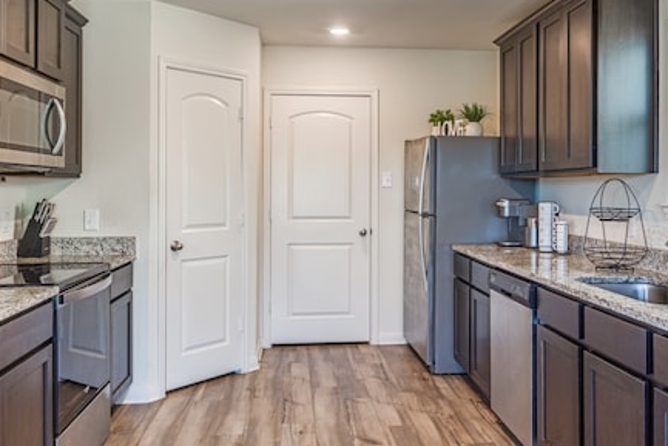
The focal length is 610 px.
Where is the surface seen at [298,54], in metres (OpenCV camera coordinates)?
(-0.28, -1.34, 4.79)

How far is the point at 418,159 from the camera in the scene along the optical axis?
4258 millimetres

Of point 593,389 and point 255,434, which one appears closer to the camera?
point 593,389

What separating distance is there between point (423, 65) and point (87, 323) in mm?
3201

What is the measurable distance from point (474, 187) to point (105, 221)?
233cm

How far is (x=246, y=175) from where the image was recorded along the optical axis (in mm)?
4187

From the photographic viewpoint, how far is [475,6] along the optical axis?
11.9 feet

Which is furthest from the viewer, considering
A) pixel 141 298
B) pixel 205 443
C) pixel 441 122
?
pixel 441 122

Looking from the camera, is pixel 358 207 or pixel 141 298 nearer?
pixel 141 298

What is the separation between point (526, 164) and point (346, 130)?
1688 millimetres

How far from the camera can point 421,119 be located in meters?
4.86

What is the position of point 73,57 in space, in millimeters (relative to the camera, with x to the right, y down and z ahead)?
(-1449, -924, 3431)

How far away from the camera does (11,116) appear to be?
101 inches

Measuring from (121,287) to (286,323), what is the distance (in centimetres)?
174

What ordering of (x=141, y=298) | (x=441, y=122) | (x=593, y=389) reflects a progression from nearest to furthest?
(x=593, y=389)
(x=141, y=298)
(x=441, y=122)

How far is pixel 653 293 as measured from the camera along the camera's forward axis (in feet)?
8.09

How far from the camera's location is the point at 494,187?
4.09 meters

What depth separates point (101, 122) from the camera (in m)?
3.64

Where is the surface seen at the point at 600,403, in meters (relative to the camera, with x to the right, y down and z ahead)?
(0.94, 0.63, 2.14)

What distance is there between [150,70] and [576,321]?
2732mm

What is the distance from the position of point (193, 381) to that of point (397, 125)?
2.42 meters

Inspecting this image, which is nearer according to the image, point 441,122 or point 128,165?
point 128,165

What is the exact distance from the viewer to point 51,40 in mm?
3002
